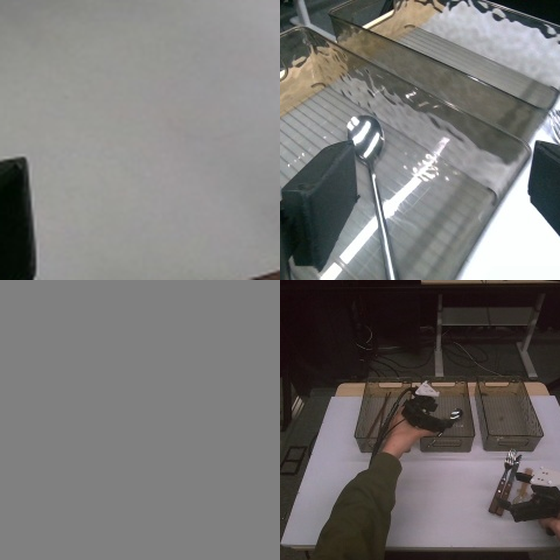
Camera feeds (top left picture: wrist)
1. Work out how far the surface at [20, 119] is from the camera's viewpoint. Use cm. Just the number.
21.2
2. Which is nearest the camera out of the surface at [124, 133] and the surface at [150, 276]?
surface at [150, 276]
3. Find the depth of the surface at [90, 143]. Use cm. Just the number.
19.5
4. Between the surface at [235, 46] and the surface at [20, 119], what's the distance? Use cm. Just the number.
9.0
5. am i right that the surface at [51, 54] is further from camera than the surface at [179, 133]
(Y/N)
Y
6. How far is the surface at [90, 143] away from the surface at [179, 133]? Use cm. Just the number.
3.3
